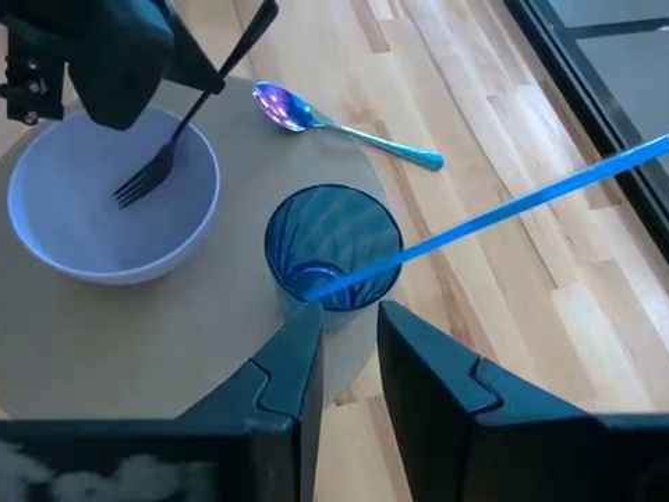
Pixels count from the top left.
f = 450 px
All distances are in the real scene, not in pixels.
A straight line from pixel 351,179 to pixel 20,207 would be 278 mm long.
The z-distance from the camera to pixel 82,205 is 365 mm.
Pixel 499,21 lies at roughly 578 mm from the camera.
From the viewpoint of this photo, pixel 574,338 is 409 mm away.
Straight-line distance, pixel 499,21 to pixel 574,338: 406 mm.
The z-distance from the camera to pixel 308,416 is 65 mm.
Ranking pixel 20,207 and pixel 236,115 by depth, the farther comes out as pixel 236,115.
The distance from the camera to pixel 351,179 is 446 mm.
